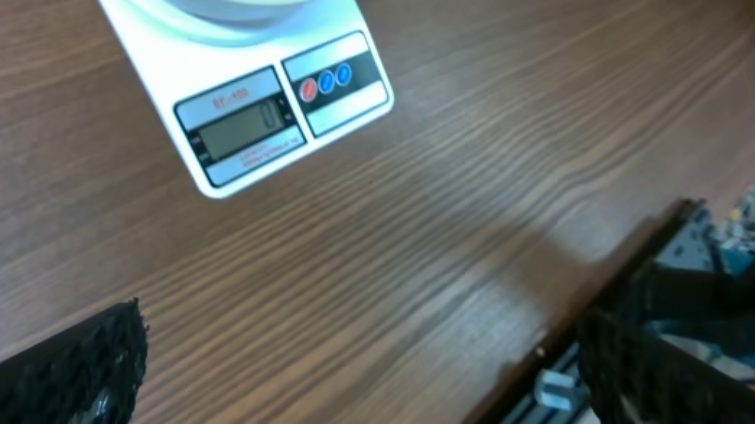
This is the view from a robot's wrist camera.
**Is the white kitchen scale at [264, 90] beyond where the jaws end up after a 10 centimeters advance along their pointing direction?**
Yes

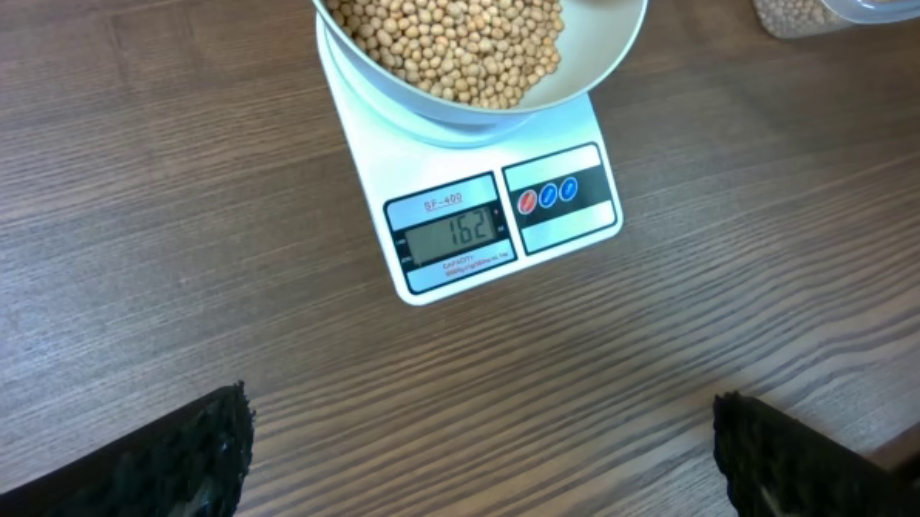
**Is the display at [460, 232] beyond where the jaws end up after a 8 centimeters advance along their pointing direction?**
Yes

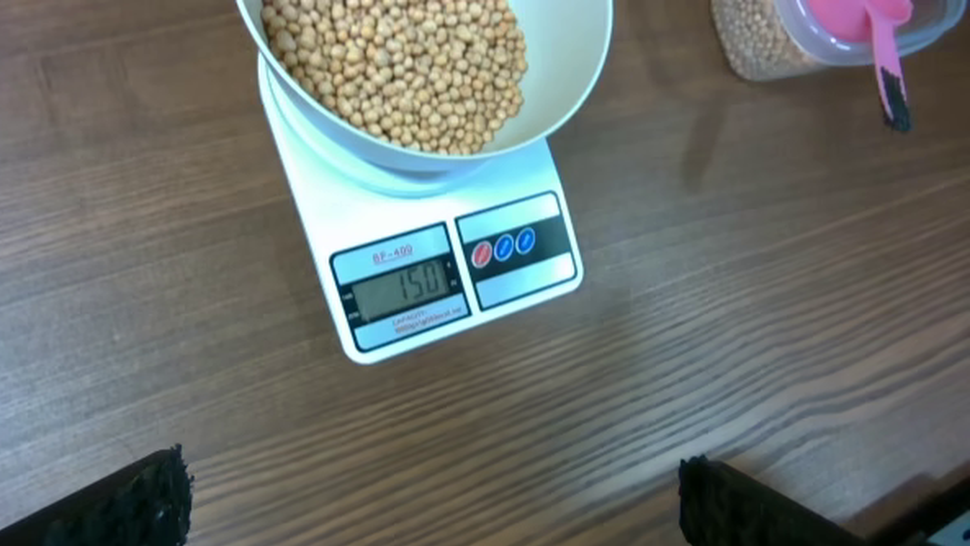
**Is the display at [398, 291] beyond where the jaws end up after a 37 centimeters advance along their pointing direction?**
No

